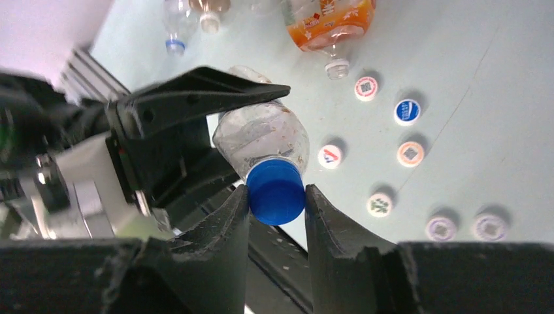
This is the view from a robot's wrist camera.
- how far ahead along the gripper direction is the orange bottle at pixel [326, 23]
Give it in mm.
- Close to 279 mm.
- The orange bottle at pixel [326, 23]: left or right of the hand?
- That's right.
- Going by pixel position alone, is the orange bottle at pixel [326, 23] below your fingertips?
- No.
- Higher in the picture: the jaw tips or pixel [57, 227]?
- The jaw tips are higher in the picture.
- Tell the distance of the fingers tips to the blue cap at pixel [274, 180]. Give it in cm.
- The blue cap at pixel [274, 180] is 1.4 cm away.
